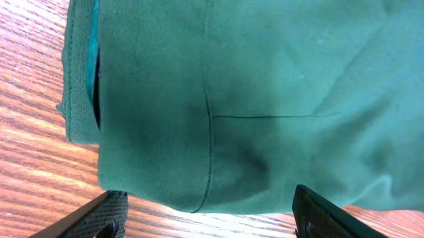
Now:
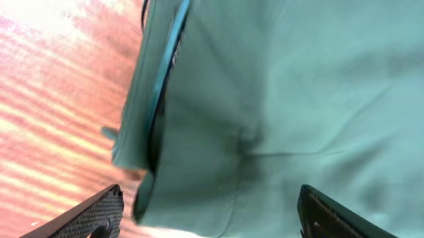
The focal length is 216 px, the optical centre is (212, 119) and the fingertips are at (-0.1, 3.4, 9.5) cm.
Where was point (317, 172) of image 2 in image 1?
[310, 137]
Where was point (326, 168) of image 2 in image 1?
[321, 133]
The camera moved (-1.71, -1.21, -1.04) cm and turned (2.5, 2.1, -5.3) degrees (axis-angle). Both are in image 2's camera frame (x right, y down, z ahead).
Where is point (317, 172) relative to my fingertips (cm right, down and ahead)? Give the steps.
In image 1: (310, 137)
Lens distortion: small
With the camera's turn undone = (310, 137) rotated by (-2.5, -2.1, 5.3) degrees = (299, 155)
Disparity in x = 299 - 317 = -18 px
Pixels from centre = 299 - 212 = 87 px
Depth = (focal length · move right - pixels from centre · move ahead) / disparity = (216 · (-1.71) - 87 · (-1.04)) / (-18) = (-369.36 - (-90.48)) / (-18) = -278.88 / (-18) = 15.5 cm
Right of the camera = (x - centre x) · depth / focal length = (317 - 212) · 15.5 / 216 = 7.5 cm
Down from the camera = (y - centre y) · depth / focal length = (172 - 119) · 15.5 / 216 = 3.8 cm
Offset = (right, down, depth) - fingertips = (7.5, 3.8, 15.5) - (-0.1, 3.4, 9.5) = (7.6, 0.4, 6.0) cm
Between the fingers? no
